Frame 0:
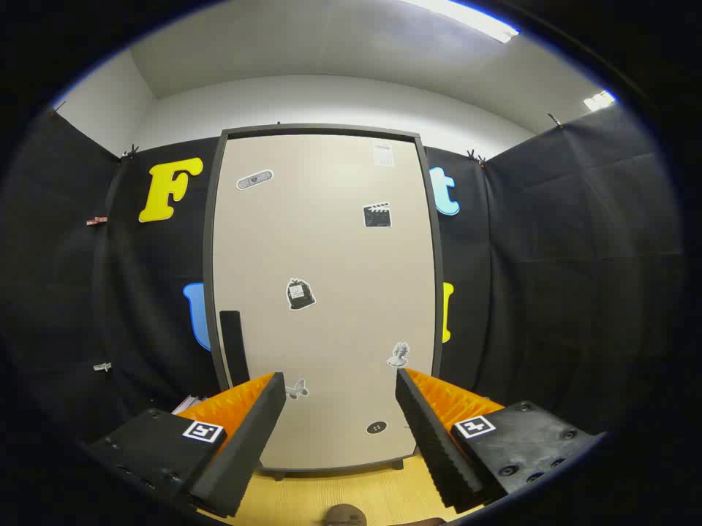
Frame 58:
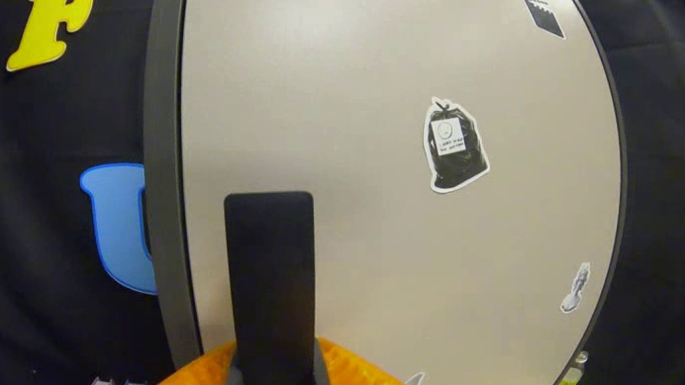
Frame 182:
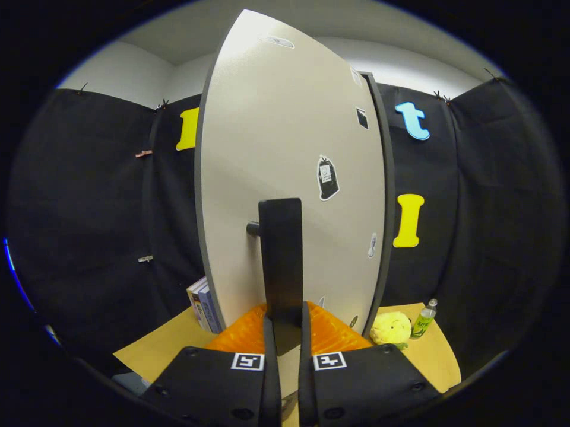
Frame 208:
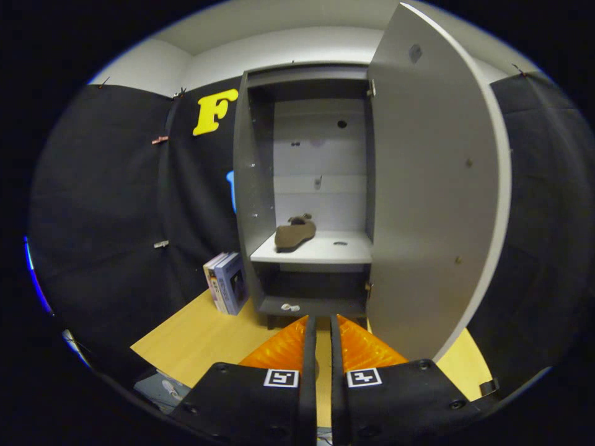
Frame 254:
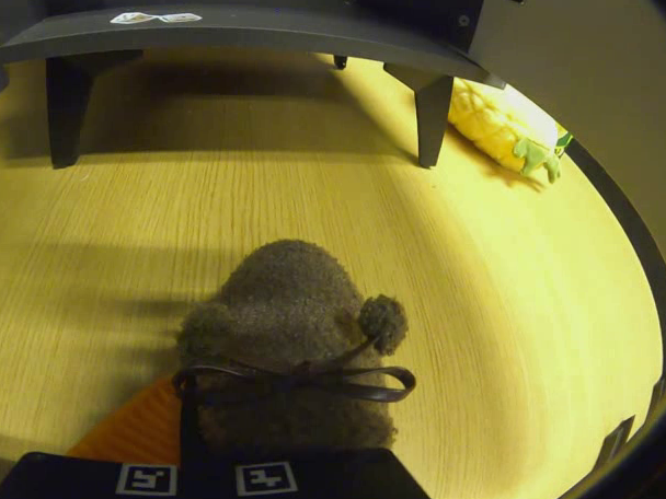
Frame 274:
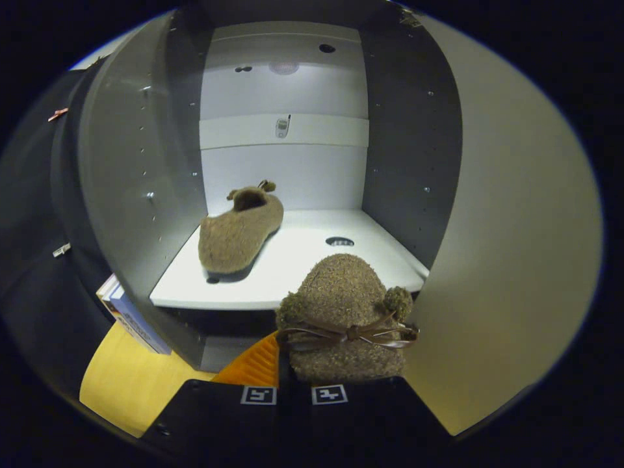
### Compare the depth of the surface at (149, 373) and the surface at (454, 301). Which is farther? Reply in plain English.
That would be the surface at (149, 373).

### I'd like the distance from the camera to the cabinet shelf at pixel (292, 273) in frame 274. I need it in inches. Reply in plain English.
Looks like 9.3 inches.

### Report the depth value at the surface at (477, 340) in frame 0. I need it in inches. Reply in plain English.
Somewhere near 36.9 inches.

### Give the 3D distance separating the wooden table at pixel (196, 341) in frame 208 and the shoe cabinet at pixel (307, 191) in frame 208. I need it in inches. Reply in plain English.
That's roughly 29.9 inches.

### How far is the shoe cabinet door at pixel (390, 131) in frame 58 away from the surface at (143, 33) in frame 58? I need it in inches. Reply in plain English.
Just about 26.2 inches.

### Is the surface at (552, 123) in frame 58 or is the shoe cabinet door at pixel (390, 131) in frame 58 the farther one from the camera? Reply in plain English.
It's the surface at (552, 123) in frame 58.

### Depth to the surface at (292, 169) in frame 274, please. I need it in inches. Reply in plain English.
About 16.1 inches.

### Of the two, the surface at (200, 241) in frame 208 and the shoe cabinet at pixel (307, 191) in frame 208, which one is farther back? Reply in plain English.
I think the surface at (200, 241) in frame 208.

